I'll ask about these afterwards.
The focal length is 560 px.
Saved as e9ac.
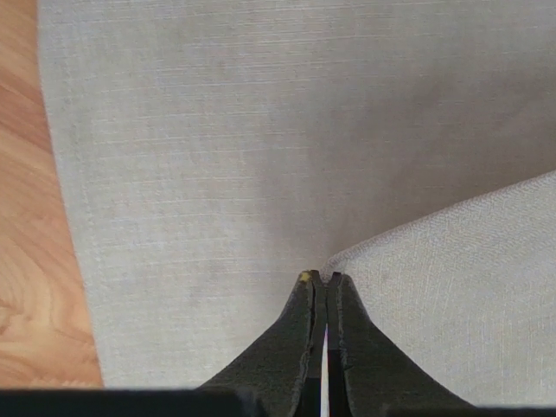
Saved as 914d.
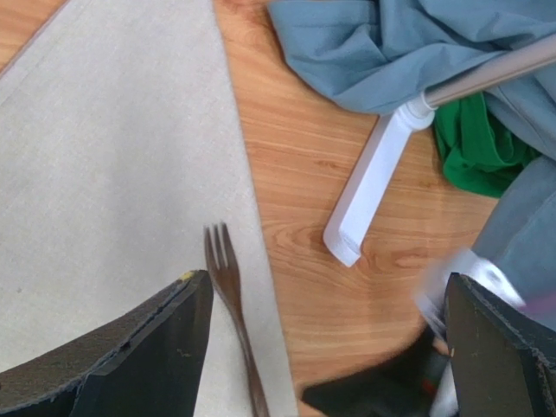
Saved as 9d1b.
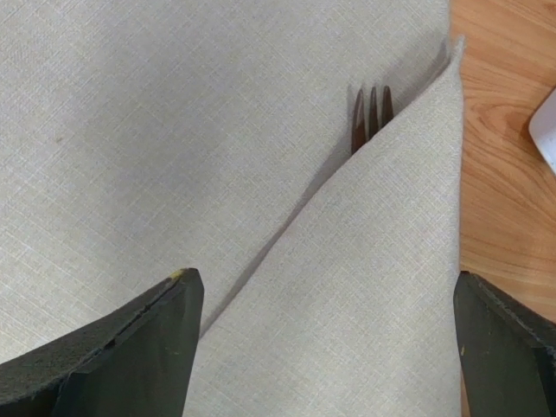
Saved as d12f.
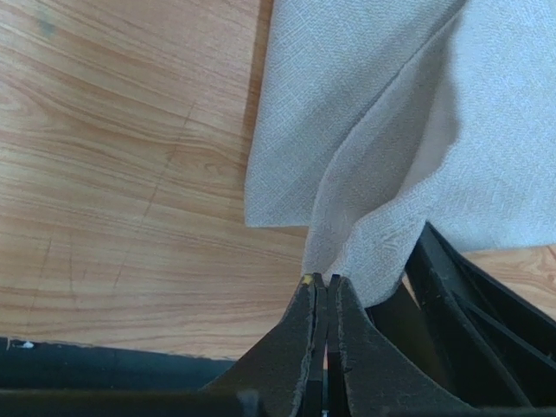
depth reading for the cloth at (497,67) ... 215 mm.
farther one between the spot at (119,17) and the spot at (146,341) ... The spot at (146,341).
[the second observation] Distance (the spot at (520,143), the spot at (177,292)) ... 457 mm.
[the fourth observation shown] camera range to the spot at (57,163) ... 187 mm.
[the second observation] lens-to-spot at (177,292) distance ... 127 mm.
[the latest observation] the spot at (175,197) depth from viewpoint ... 206 mm.
